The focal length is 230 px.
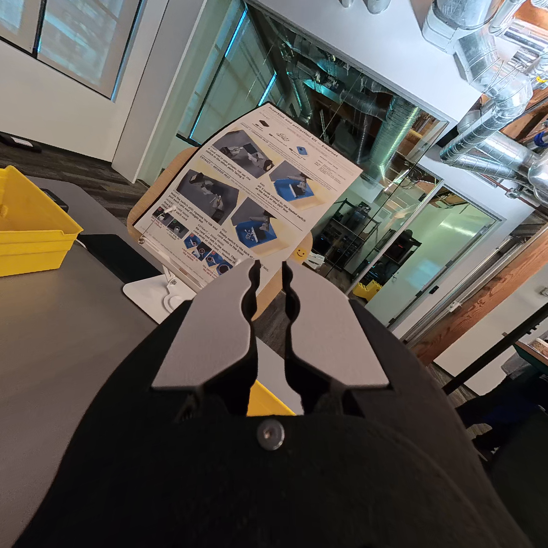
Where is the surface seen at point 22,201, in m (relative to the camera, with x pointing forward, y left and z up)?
(0.454, 0.496, 0.144)

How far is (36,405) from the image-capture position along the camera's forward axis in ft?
0.929

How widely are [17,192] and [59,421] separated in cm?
45.3

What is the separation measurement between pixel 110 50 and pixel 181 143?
4.730 ft

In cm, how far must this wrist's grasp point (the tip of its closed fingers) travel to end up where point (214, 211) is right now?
35.4

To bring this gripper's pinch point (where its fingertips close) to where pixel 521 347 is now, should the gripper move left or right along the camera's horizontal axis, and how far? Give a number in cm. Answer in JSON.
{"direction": "right", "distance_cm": 191.3}

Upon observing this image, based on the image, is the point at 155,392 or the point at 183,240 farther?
the point at 183,240

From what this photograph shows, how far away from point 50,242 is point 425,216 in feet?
18.200

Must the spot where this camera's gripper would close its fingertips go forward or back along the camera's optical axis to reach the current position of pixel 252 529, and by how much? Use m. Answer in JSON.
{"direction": "back", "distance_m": 0.107}

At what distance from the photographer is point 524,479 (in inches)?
30.19

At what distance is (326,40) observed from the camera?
2277 millimetres

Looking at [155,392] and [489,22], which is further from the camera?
[489,22]

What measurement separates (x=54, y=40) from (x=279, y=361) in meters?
3.393

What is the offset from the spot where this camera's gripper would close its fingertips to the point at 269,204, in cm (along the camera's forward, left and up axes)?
(30.7, 0.7, 13.0)

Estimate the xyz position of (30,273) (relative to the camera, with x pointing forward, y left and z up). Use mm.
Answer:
(416, 441, 0)

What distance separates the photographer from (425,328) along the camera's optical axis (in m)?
4.139

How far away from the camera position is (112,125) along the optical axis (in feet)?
9.278

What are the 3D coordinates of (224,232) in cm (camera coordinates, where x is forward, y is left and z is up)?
(45.2, 9.7, 8.2)

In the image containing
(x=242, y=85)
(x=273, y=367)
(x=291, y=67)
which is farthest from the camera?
(x=242, y=85)

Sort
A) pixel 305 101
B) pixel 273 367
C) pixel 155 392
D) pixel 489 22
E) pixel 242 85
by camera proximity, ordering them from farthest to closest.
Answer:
pixel 305 101, pixel 242 85, pixel 489 22, pixel 273 367, pixel 155 392

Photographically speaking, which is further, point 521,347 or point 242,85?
point 242,85

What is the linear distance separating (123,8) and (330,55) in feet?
7.439

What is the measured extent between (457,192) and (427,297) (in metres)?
1.586

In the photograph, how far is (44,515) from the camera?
4.3cm

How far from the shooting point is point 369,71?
225.8cm

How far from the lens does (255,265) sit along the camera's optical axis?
0.404 feet

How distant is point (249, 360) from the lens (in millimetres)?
72
